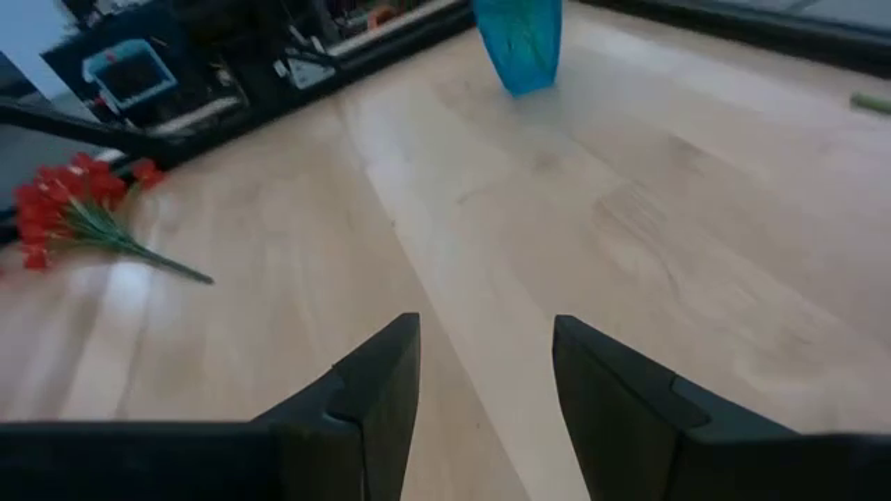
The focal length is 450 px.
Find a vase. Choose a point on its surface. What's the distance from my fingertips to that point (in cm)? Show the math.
Where the fingertips would meet: pixel (491, 329), depth ≈ 10.9 cm
Vase: pixel (519, 41), depth ≈ 35.5 cm
Ahead = object depth - fingertip depth = 35.5 - 10.9 = 24.6 cm
Right of the fingertips ≈ 4.7 cm
Down from the fingertips ≈ -18.6 cm
Total distance = √(ahead² + right² + down²) = √(24.6² + 4.7² + (-18.6)²) = 31.2 cm
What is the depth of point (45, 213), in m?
0.45
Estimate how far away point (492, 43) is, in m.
0.36
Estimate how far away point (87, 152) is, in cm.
51.9
